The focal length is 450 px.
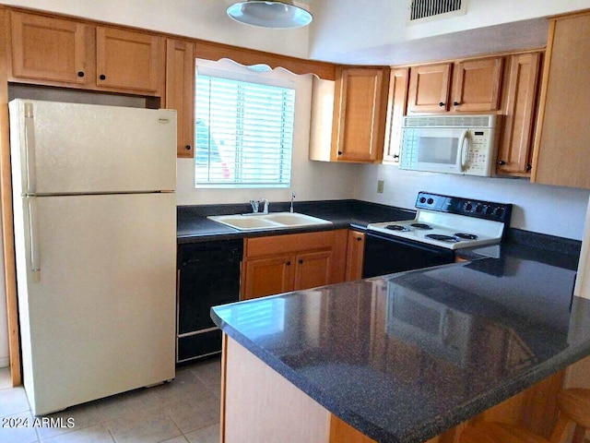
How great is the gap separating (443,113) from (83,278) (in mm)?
2506

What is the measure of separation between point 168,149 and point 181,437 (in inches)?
58.9

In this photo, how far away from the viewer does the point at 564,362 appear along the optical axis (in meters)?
1.29

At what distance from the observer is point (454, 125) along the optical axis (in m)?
3.02

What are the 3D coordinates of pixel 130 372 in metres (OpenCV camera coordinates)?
(-0.93, 0.85, 2.58)

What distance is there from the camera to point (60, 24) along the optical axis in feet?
8.16

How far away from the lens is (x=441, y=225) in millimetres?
3533

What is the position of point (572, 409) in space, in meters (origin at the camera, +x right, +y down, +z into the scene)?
(0.96, 0.65, 1.57)

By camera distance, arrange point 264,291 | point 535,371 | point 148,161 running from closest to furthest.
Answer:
point 535,371
point 148,161
point 264,291

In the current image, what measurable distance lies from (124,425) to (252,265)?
1.21m

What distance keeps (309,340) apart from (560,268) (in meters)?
1.76

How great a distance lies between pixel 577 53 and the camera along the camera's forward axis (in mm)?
2184

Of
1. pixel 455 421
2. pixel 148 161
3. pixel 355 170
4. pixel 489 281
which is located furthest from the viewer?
pixel 355 170

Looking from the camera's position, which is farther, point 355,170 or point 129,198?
point 355,170

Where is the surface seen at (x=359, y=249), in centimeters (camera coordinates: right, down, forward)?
(49, 22, 349)

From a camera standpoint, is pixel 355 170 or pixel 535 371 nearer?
pixel 535 371

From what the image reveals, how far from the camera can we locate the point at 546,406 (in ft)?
6.10

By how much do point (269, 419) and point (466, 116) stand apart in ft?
7.73

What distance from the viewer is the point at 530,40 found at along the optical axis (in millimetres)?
2570

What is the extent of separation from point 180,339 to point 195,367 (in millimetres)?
245

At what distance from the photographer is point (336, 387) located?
1.08m

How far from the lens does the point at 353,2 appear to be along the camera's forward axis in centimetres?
310
